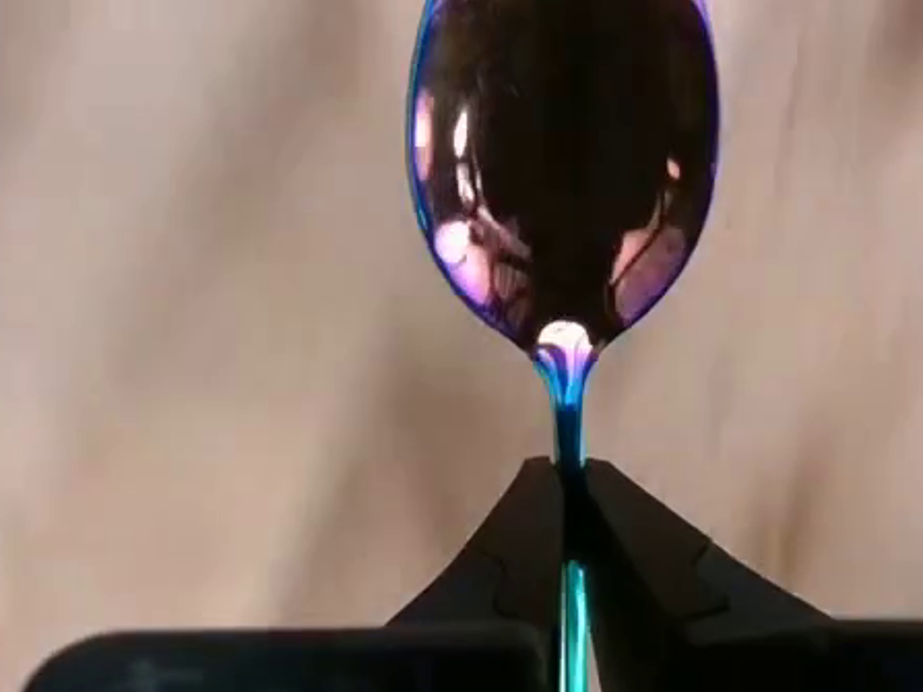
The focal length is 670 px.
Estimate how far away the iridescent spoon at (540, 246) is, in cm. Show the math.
Real size: about 3.7 cm
Endpoints: (430, 246), (694, 246)
Size in the image = 694 - 430 = 264 px
Distance from the camera = focal length * real size / size in the image = 670 * 3.7 / 264 = 9.4 cm
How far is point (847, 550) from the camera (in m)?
0.13
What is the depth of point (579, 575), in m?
0.09
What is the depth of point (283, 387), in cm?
12.9
